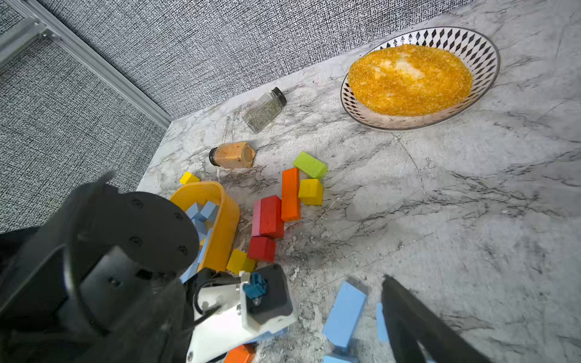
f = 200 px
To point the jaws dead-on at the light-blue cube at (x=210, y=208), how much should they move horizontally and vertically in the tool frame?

14.7 centimetres left; 14.7 centimetres down

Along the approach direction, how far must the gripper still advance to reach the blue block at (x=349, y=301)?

Approximately 9.0 centimetres

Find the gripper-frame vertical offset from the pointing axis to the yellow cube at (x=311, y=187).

7.0 centimetres down

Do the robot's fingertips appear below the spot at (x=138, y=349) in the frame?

Nope

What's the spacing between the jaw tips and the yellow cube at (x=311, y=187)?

Approximately 23.3 centimetres

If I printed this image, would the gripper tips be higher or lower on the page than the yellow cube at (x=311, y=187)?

Lower

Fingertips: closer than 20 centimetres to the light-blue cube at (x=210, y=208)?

Nope

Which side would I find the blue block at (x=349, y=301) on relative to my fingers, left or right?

Right

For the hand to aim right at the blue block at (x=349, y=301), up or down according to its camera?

Down

